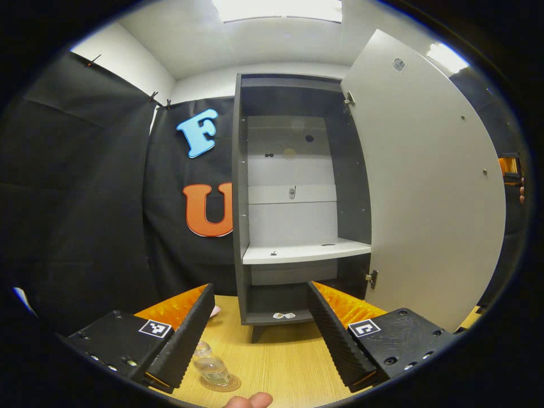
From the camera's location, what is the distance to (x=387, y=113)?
0.985 feet

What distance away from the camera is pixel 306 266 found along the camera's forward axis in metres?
0.614

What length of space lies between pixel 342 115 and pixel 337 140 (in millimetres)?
114

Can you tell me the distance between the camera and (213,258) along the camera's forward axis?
0.769 metres

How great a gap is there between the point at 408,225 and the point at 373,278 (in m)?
0.194

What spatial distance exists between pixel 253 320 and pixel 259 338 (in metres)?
0.137

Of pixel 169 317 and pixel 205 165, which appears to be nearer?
pixel 169 317

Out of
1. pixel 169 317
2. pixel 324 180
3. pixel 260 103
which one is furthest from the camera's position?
pixel 324 180

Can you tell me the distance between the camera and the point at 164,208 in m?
0.778

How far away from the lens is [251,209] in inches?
25.83

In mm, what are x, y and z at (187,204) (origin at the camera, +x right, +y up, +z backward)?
(-400, -1, -793)

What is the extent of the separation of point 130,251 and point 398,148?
1.063 m

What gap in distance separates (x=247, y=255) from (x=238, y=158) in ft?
0.844

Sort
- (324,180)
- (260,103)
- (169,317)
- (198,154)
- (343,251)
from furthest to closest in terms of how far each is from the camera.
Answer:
(198,154)
(324,180)
(260,103)
(343,251)
(169,317)

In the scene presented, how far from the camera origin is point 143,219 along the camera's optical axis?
29.74 inches

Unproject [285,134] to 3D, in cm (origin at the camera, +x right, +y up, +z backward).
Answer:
(5.6, 31.9, -68.5)

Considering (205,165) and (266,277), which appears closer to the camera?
(266,277)

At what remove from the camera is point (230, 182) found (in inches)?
31.82

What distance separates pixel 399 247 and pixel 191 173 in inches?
34.53

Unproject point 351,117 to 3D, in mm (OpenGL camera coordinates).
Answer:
(249, 302, -464)

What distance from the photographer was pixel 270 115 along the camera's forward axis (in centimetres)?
66.1

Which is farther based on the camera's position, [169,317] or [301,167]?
[301,167]

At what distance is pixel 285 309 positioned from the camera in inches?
16.29
